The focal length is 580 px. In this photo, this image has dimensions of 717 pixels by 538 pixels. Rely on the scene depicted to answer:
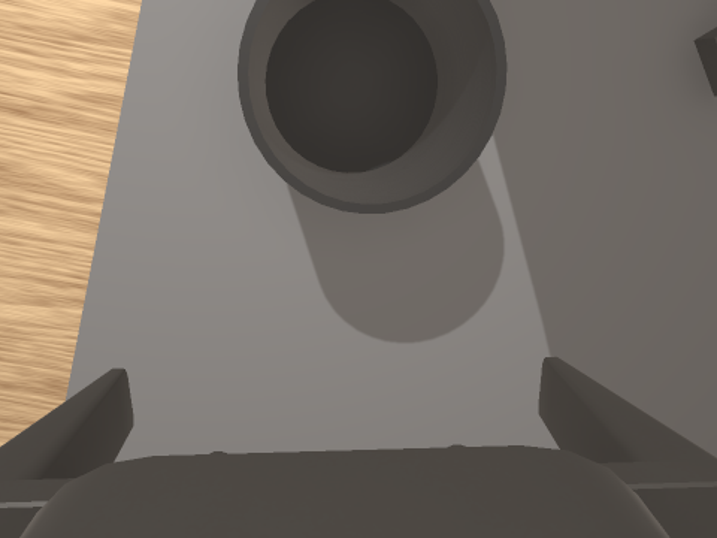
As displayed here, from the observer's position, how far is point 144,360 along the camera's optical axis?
26.5 centimetres

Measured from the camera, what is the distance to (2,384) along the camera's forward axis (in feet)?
0.862

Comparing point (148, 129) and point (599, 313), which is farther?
point (599, 313)

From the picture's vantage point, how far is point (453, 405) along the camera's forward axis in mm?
286

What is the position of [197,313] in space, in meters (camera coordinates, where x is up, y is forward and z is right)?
(-0.020, 0.261, -0.073)

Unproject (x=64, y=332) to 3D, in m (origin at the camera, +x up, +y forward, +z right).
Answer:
(-0.029, 0.258, -0.134)

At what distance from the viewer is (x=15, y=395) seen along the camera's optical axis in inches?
10.43

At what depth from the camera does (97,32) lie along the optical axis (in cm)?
22.5

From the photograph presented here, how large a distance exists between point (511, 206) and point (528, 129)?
1.34 inches

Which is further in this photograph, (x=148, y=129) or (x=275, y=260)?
(x=275, y=260)

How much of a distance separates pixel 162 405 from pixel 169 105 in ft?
0.455

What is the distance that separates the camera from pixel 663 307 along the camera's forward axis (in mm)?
281

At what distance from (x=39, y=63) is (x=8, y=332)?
11.9cm

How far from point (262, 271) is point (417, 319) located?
0.248 feet

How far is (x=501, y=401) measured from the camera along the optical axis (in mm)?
288

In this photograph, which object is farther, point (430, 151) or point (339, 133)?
point (339, 133)

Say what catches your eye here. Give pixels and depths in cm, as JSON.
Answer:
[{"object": "mug", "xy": [371, 96], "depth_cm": 23.7}]

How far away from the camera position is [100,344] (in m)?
0.261
